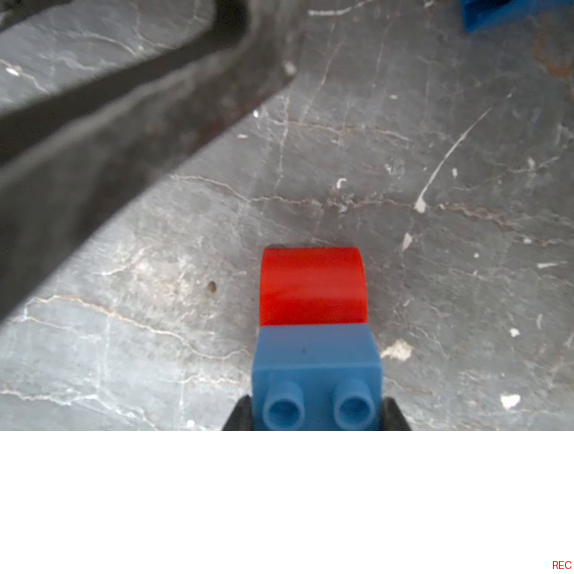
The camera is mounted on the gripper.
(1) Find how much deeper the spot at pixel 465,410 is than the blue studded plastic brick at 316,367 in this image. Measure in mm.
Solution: ~47 mm
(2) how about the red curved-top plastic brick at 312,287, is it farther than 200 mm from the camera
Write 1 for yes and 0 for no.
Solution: 0
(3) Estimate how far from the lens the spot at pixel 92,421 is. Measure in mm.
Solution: ~125 mm
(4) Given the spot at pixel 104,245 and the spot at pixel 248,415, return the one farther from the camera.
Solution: the spot at pixel 104,245
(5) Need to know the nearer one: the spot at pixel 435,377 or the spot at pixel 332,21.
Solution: the spot at pixel 332,21
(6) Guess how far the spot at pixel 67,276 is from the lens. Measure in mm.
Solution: ~115 mm
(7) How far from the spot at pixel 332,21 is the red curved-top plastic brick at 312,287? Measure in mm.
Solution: ~72 mm
